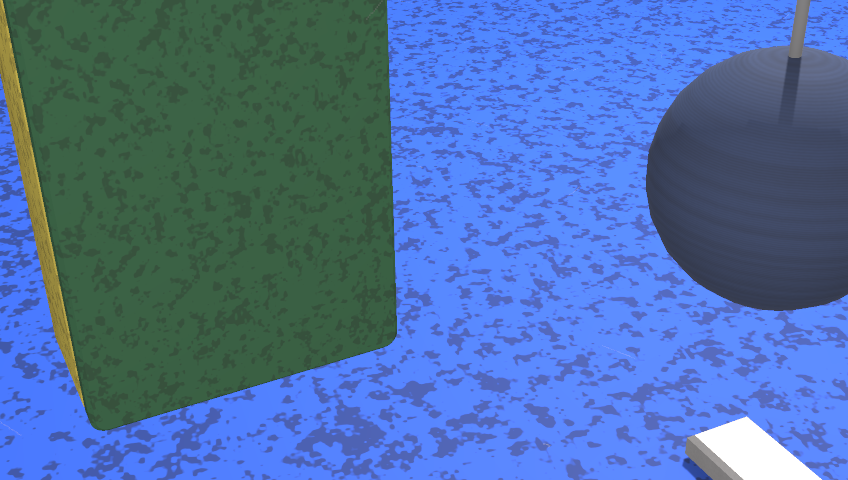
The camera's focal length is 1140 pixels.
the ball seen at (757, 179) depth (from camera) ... 259 millimetres.
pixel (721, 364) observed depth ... 510 millimetres.
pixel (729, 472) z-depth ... 431 millimetres.
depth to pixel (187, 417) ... 480 millimetres.
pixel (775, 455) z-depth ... 437 millimetres.
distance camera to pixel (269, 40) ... 208 millimetres.
